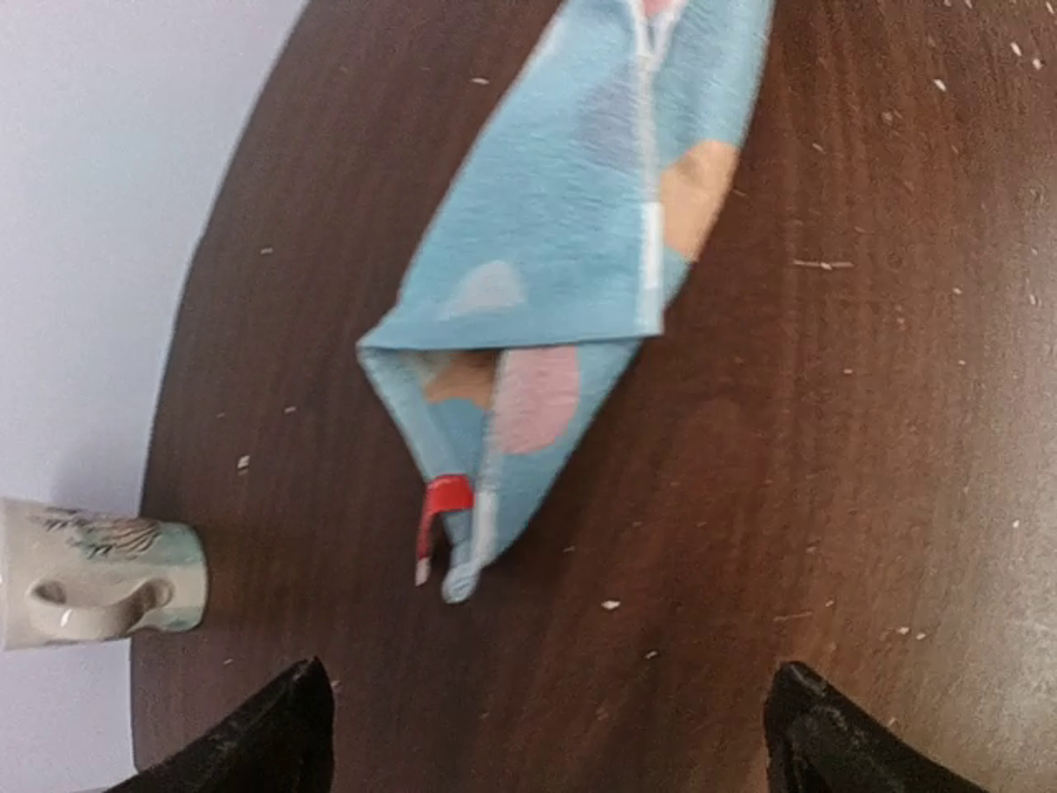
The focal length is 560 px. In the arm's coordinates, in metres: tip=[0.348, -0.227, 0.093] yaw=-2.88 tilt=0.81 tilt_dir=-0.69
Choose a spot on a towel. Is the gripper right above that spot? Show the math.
Towel: pixel (570, 227)
Spot straight below the gripper: (685, 628)
Error right in the image ≈ -0.028 m
Error up in the image ≈ 0.134 m
Image right, in the arm's axes = (cos(yaw), sin(yaw)) = (cos(-2.88), sin(-2.88)) = (-0.966, -0.259)
Image up, in the arm's axes = (-sin(yaw), cos(yaw)) = (0.259, -0.966)
Move = error right × image right + error up × image up = -0.028 × (-0.966, -0.259) + 0.134 × (0.259, -0.966) = (0.062, -0.122) m
New position = tip + move = (0.348, -0.227) + (0.062, -0.122) = (0.410, -0.349) m
Length of the move = √(0.062² + (-0.122)²) = 0.137 m
Lined up (within 0.02 m)? 0.137 ≥ 0.02, so no
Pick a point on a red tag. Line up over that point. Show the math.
Red tag: pixel (450, 494)
Spot straight below the gripper: (685, 628)
Error right in the image ≈ -0.080 m
Error up in the image ≈ 0.044 m
Image right, in the arm's axes = (cos(yaw), sin(yaw)) = (cos(-2.88), sin(-2.88)) = (-0.966, -0.259)
Image up, in the arm's axes = (-sin(yaw), cos(yaw)) = (0.259, -0.966)
Move = error right × image right + error up × image up = -0.080 × (-0.966, -0.259) + 0.044 × (0.259, -0.966) = (0.089, -0.022) m
New position = tip + move = (0.348, -0.227) + (0.089, -0.022) = (0.437, -0.249) m
Length of the move = √(0.089² + (-0.022)²) = 0.092 m
Lined up before moving (within 0.02 m)? 0.092 ≥ 0.02, so no
